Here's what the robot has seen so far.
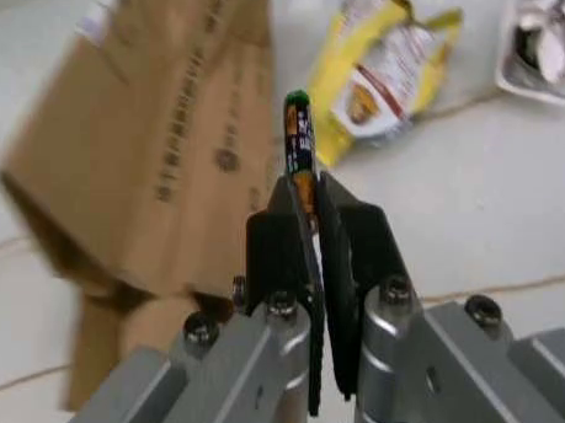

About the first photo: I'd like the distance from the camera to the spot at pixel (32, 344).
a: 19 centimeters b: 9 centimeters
a
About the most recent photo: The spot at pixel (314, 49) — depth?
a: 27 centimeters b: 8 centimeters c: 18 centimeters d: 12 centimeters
a
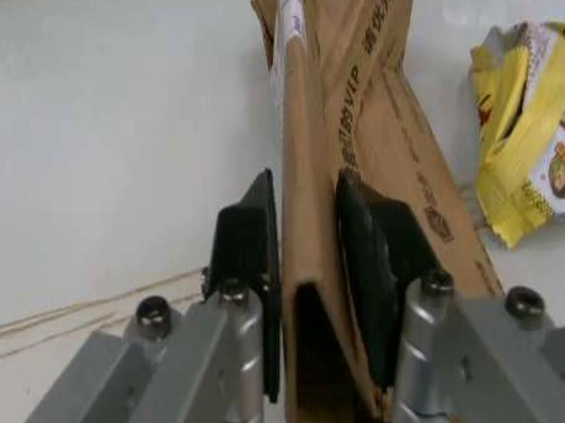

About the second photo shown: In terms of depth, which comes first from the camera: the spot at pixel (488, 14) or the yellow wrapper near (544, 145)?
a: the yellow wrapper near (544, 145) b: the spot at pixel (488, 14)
a
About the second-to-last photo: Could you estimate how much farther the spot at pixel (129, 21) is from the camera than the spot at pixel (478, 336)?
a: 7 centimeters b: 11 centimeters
b
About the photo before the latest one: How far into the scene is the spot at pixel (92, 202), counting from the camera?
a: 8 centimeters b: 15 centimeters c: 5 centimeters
b
